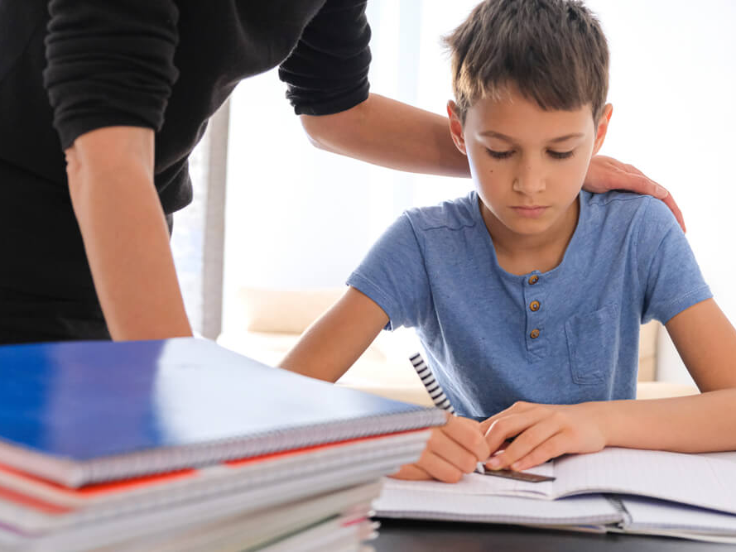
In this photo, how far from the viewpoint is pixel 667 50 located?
2739 mm

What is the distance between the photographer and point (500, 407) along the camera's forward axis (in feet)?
3.66

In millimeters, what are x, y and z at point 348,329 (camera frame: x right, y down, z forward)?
(-28, 80, 1097)

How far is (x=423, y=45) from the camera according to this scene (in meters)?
4.70

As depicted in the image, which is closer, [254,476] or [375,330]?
[254,476]

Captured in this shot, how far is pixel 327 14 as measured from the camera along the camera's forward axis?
1017mm

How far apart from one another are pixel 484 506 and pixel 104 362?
30 centimetres

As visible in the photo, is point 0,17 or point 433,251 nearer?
point 0,17

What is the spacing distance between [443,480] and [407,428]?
0.89 feet

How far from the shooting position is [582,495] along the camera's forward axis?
569 mm

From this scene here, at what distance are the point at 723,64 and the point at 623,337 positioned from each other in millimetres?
1706

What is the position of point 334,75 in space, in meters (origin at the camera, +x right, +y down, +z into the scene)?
(-0.05, -0.29, 1.06)

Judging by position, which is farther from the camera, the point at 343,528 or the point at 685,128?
the point at 685,128

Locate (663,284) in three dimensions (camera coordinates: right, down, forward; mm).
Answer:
(430, 12, 1069)

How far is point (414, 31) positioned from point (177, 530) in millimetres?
4844

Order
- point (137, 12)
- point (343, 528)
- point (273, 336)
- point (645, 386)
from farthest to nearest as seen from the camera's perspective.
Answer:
point (273, 336) → point (645, 386) → point (137, 12) → point (343, 528)

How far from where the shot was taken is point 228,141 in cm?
523

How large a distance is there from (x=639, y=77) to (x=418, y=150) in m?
2.11

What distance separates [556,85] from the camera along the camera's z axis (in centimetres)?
98

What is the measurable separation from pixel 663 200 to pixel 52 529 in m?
1.13

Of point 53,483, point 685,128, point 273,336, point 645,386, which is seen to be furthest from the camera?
point 273,336

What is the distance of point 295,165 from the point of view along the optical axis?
5003 mm

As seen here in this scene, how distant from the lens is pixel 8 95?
0.72 metres
